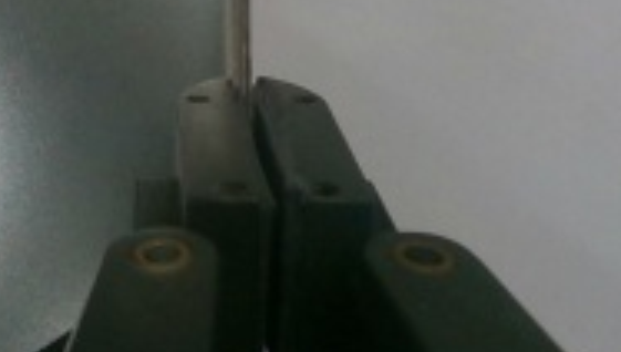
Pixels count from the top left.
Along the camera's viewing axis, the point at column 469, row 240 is 0.217 meters out.
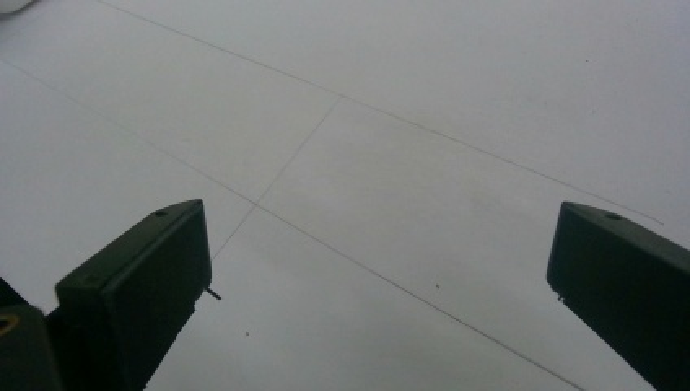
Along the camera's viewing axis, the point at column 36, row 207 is 0.221 meters out.
